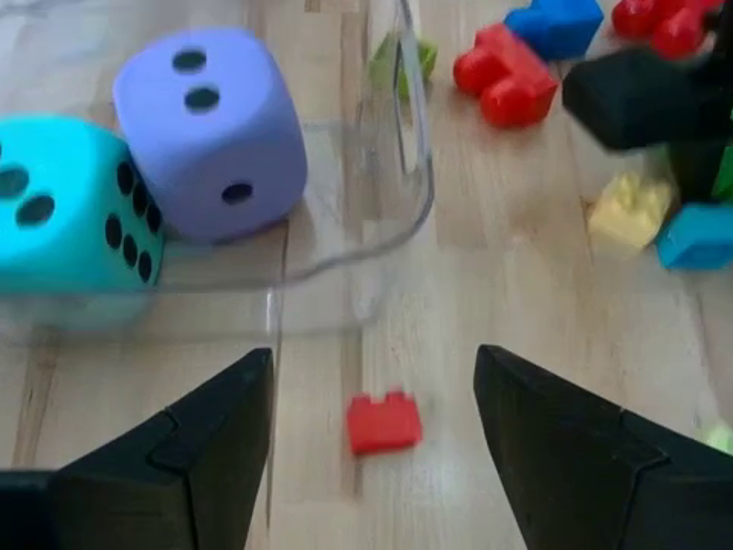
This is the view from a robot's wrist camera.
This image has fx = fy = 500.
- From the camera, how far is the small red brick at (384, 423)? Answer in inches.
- It's about 8.5 inches away.
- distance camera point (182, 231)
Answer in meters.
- Roughly 0.260 meters from the viewpoint.
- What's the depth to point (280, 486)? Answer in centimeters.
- Depth: 23.3 centimeters.
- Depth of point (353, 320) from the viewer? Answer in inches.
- I'd say 10.7 inches.
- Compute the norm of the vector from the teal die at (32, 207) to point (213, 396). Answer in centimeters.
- I'd say 17.5 centimeters.
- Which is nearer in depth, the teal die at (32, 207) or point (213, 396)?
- Point (213, 396).
